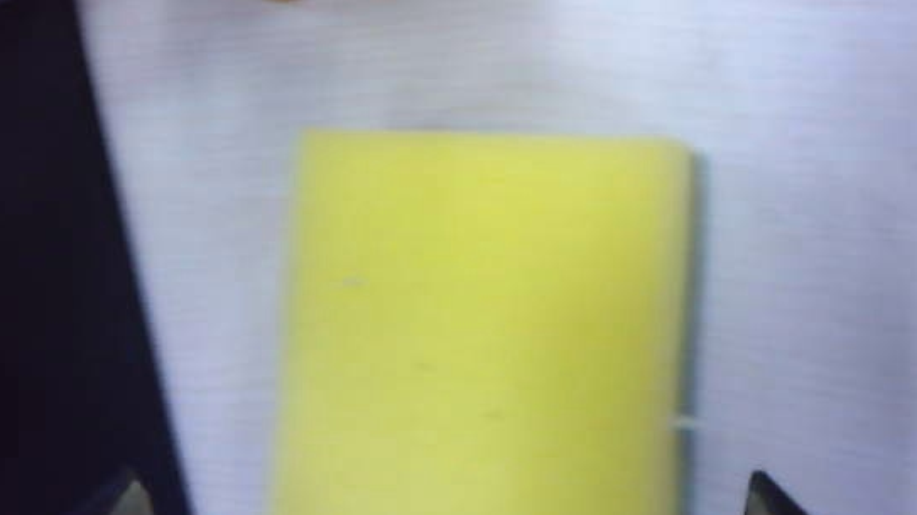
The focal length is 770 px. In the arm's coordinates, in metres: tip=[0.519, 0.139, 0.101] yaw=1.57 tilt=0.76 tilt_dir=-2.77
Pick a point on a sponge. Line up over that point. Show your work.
Sponge: pixel (480, 365)
Spot straight below the gripper: (509, 450)
Gap right in the image ≈ -0.005 m
Gap up in the image ≈ 0.013 m
Image right, in the arm's axes = (cos(yaw), sin(yaw)) = (cos(1.57), sin(1.57)) = (0.001, 1.000)
Image up, in the arm's axes = (-sin(yaw), cos(yaw)) = (-1.000, 0.001)
Move = gap right · image right + gap up · image up = -0.005 · (0.001, 1.000) + 0.013 · (-1.000, 0.001) = (-0.013, -0.005) m
New position = tip + move = (0.519, 0.139) + (-0.013, -0.005) = (0.506, 0.134) m
Distance to move = √((-0.013)² + (-0.005)²) = 0.014 m
Already lined up (within 0.02 m)? 0.014 < 0.02, so yes
